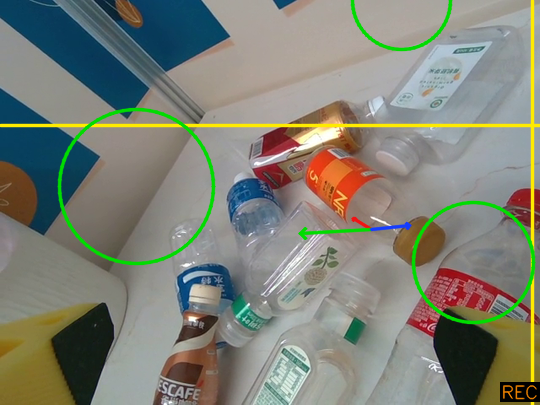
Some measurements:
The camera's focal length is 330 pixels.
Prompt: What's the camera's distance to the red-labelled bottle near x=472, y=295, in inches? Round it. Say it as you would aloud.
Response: Eight inches.

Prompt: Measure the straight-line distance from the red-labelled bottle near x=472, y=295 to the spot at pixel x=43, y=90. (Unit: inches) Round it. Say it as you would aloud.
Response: Thirty inches.

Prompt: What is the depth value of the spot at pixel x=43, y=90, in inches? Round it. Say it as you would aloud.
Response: Twenty-five inches.

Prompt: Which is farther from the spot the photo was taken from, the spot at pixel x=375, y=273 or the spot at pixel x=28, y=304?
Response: The spot at pixel x=28, y=304.

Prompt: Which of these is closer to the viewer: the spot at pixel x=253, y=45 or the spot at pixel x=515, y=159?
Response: The spot at pixel x=515, y=159.

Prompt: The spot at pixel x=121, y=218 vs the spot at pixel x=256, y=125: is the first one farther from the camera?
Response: Yes.

